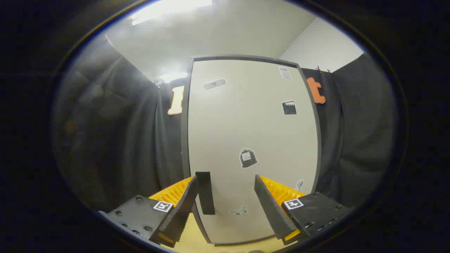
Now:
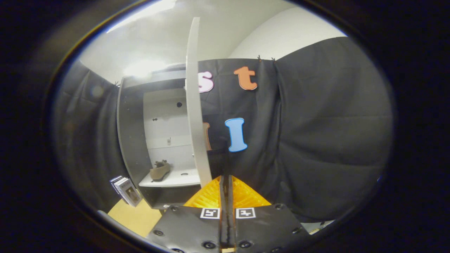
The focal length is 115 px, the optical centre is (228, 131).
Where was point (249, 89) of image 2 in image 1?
[319, 102]
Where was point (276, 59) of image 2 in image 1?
[331, 71]
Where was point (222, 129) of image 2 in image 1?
hidden
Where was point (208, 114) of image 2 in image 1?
hidden
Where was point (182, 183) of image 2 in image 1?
hidden
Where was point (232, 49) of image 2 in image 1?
[279, 58]
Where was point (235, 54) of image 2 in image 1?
hidden
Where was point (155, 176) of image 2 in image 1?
hidden
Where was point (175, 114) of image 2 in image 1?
hidden
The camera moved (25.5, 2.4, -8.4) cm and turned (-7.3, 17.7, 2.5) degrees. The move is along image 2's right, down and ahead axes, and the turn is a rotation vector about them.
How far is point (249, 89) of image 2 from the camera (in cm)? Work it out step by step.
Match in image 1: (319, 102)
Lens distortion: too large to triangulate
Depth: about 80.2 cm
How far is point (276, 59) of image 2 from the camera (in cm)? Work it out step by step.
Match in image 1: (331, 71)
Lens distortion: too large to triangulate
Depth: about 71.8 cm
